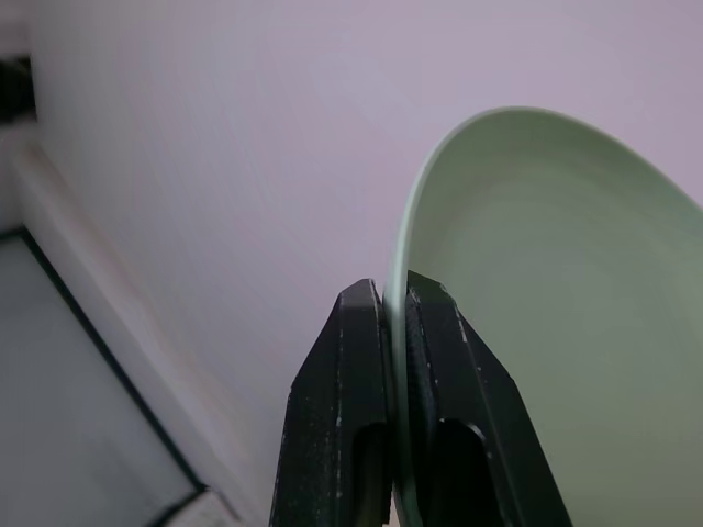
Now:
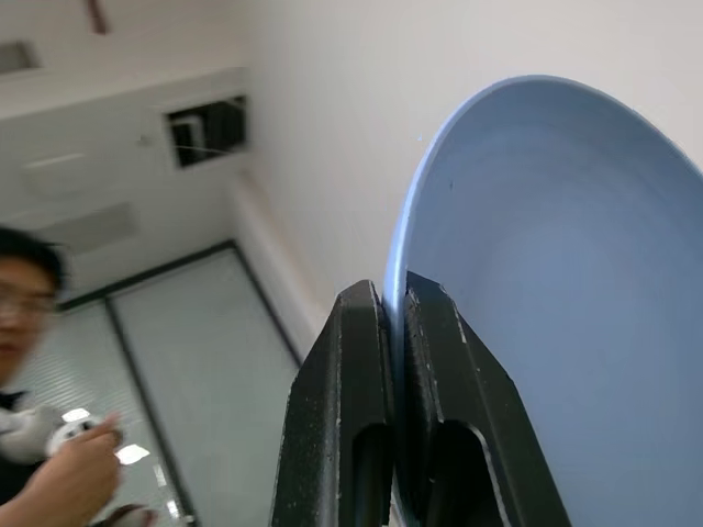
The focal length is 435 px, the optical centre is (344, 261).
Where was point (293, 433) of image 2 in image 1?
on the gripper
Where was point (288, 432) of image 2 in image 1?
on the gripper
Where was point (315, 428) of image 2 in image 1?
on the gripper
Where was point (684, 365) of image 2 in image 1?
hidden
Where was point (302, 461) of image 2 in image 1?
on the gripper
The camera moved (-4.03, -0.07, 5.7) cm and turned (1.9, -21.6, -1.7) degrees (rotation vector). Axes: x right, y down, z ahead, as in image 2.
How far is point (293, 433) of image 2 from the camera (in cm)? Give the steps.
Match in image 1: it moves with the camera, so can't triangulate
Depth by eye ~ 6.1 cm
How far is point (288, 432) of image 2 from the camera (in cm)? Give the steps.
Match in image 1: it moves with the camera, so can't triangulate
Depth by eye ~ 6.1 cm
